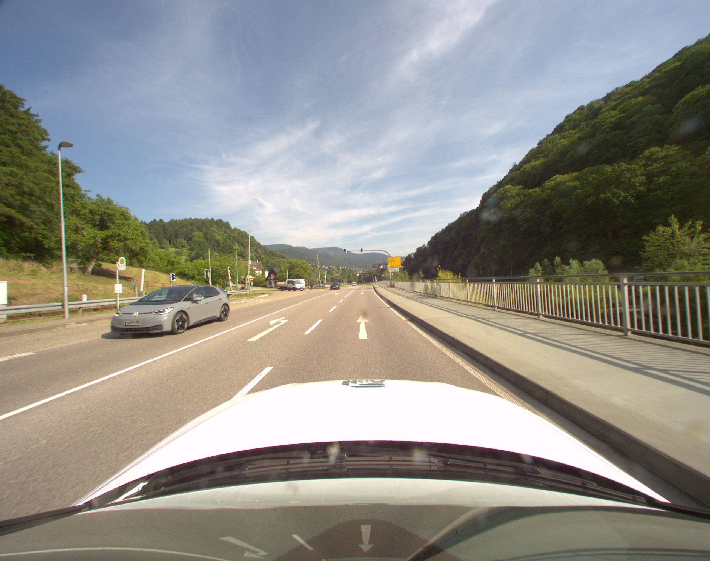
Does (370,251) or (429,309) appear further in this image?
(370,251)

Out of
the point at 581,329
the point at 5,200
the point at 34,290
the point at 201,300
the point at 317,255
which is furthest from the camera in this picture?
the point at 317,255

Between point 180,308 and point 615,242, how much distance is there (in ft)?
316

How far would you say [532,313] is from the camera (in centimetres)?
788

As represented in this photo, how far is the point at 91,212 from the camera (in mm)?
28686

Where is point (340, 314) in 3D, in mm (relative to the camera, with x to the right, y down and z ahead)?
(-912, 1681, 12698)

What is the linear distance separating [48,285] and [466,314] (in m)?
30.0

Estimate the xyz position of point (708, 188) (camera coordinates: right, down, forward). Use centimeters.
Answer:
(7224, -1844, 5512)

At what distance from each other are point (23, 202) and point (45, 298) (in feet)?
31.1

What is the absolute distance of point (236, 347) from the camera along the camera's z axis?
20.7 ft

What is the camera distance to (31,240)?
2588 cm

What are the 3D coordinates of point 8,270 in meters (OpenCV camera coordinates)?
(-27.14, -0.65, 20.51)

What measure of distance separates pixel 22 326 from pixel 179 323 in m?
7.49

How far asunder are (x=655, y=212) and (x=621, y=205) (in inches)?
257

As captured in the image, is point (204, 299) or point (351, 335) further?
point (204, 299)

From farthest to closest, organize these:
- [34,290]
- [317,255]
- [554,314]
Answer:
[317,255] → [34,290] → [554,314]

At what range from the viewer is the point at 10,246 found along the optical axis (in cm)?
2557

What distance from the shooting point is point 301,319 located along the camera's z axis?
1124 centimetres

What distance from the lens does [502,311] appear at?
9.66m

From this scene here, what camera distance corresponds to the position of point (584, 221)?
248 feet

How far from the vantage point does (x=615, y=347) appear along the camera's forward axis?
4.54 meters

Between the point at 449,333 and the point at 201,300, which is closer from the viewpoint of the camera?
the point at 449,333

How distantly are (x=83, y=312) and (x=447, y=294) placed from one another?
22.1m
